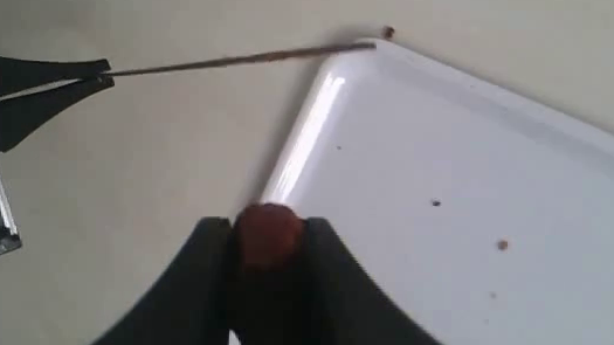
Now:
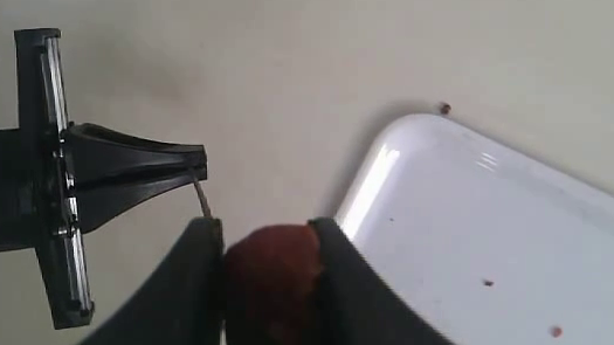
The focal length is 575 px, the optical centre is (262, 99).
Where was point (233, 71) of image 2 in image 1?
[168, 5]
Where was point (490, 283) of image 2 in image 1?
[437, 203]
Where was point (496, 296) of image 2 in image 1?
[442, 214]
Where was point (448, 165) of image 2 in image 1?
[394, 89]
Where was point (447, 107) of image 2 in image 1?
[391, 30]
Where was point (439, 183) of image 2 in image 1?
[385, 107]
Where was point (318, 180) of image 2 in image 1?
[263, 113]
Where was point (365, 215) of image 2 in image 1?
[313, 145]
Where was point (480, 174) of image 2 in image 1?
[425, 96]
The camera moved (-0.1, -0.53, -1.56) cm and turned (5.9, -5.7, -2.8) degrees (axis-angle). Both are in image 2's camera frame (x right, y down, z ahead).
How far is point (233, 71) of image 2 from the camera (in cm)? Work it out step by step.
Match in image 1: (168, 5)
Lens distortion: small
Without the rotation = (168, 5) rotated by (-5.9, 5.7, 2.8) degrees = (230, 63)
Disparity in y = 63 − 71 = -8 px, too small to triangulate
Estimated depth ≈ 43.7 cm
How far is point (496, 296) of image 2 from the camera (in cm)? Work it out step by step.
Match in image 1: (442, 214)
Lens distortion: small
Without the rotation = (442, 214) rotated by (-5.9, 5.7, 2.8) degrees = (505, 294)
Disparity in x = 505 − 496 = 9 px, too small to triangulate
Estimated depth ≈ 27.0 cm
